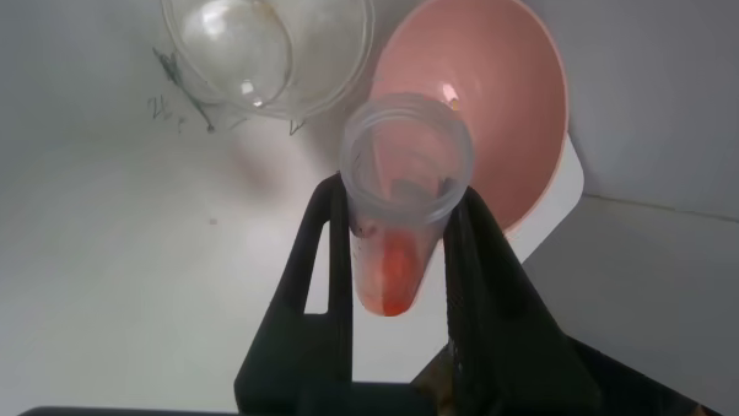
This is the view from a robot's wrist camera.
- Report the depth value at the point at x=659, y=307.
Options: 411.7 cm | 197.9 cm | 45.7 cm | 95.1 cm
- 45.7 cm
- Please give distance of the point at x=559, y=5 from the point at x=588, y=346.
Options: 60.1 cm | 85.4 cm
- 60.1 cm
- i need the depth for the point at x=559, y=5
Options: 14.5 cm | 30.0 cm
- 30.0 cm
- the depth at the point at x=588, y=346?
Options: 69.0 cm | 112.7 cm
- 69.0 cm
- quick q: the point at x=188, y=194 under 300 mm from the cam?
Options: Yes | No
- Yes
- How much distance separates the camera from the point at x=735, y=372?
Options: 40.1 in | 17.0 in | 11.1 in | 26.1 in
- 17.0 in
